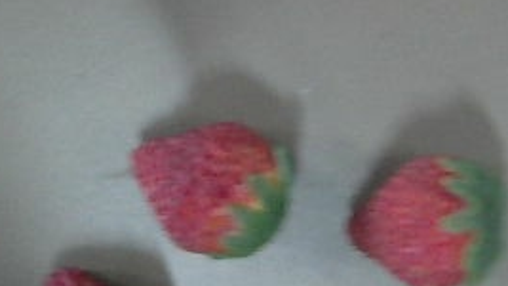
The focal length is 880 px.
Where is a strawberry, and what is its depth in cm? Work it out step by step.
Location: (215, 182)
Endpoints: (153, 209), (292, 173)
Apparent size = sqrt((292 - 153)**2 + (209 - 173)**2) = 144 px
Real size ~ 3.3 cm
Distance = focal length * real size / apparent size = 880 * 3.3 / 144 = 20.2 cm
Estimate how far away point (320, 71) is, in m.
0.21
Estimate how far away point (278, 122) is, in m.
0.21
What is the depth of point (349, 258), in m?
0.22
